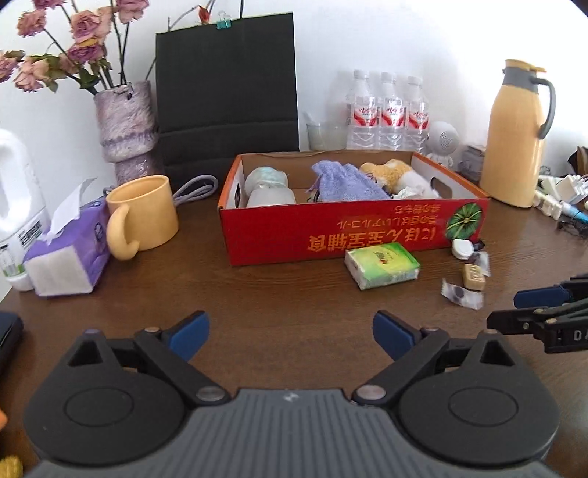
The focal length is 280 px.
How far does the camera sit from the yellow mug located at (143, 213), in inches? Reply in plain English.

Depth: 12.4 in.

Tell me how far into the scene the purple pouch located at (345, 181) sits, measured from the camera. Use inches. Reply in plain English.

The camera is 14.3 in from the purple pouch located at (345, 181).

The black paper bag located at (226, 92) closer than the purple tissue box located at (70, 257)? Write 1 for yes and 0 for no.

0

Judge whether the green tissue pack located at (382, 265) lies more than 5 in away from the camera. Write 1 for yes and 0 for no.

1

